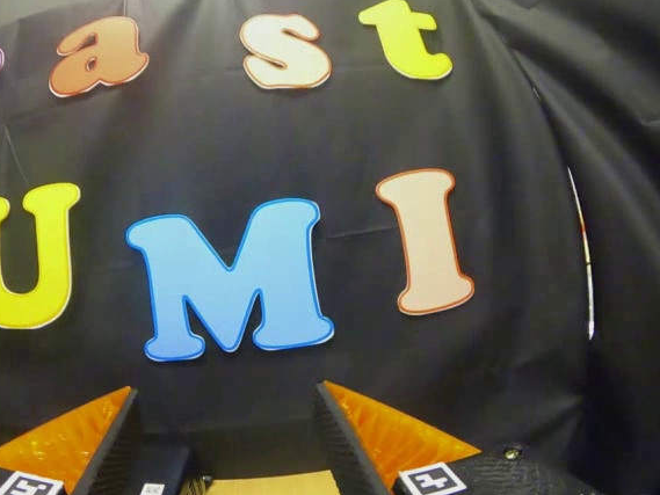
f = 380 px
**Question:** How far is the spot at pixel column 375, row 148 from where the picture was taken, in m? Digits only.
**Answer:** 0.660

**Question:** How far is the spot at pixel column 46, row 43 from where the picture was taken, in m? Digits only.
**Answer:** 0.517

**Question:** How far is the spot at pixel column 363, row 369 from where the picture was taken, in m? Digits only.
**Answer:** 0.650

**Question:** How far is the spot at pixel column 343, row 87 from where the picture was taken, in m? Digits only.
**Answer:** 0.654

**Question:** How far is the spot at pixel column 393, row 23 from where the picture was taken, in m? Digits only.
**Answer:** 0.692

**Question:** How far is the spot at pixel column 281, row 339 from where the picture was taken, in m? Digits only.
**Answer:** 0.613

